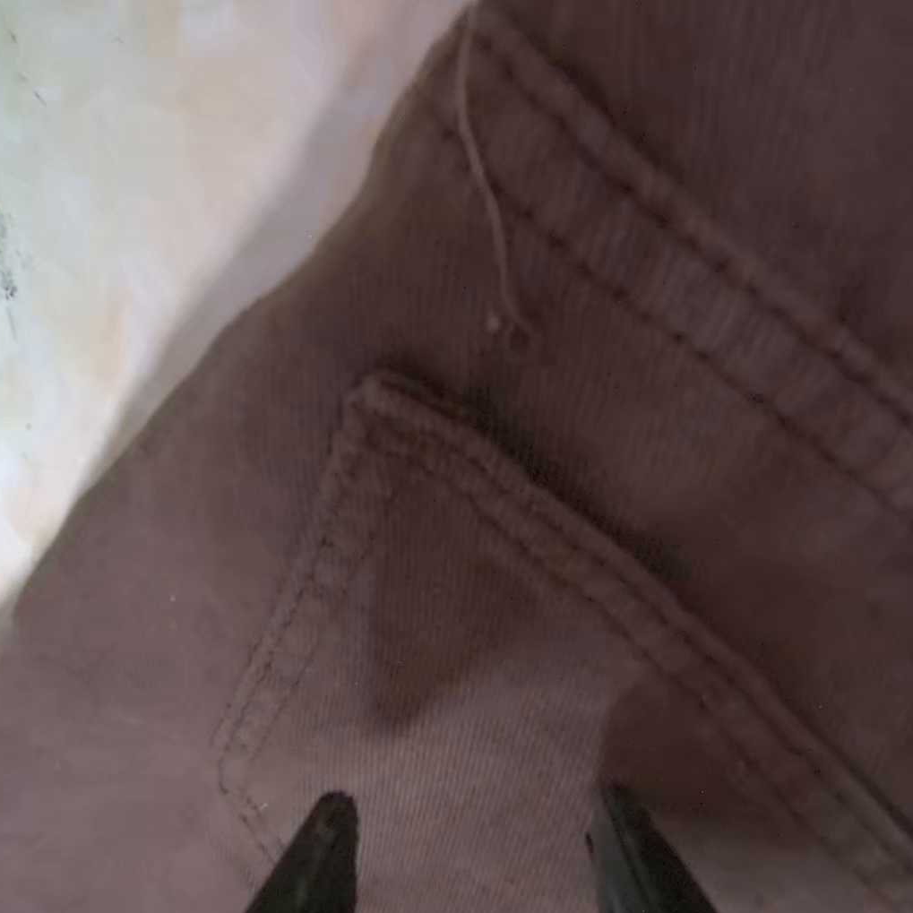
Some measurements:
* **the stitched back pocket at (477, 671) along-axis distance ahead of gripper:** 2.5 cm
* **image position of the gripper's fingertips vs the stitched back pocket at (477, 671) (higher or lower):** lower
